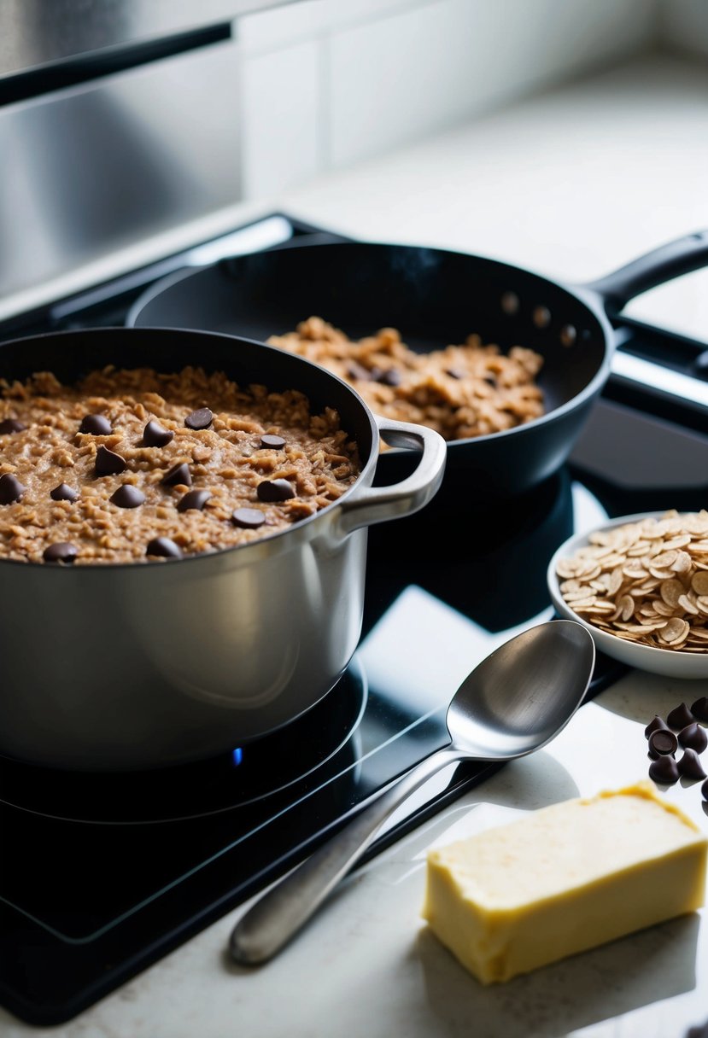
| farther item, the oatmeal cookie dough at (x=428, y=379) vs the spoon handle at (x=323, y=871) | The oatmeal cookie dough. |
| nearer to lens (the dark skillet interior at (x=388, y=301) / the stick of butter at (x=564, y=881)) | The stick of butter. |
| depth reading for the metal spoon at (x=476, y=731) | 0.814 meters. |
